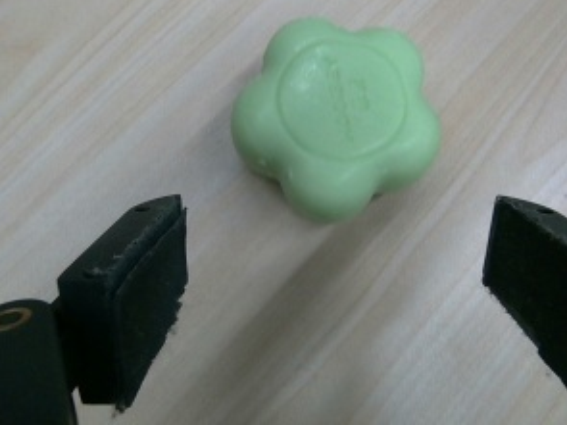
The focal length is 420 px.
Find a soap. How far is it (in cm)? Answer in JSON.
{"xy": [335, 114], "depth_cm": 12.1}
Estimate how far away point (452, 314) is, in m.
0.15
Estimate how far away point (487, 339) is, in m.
0.15
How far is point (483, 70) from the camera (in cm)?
16.6
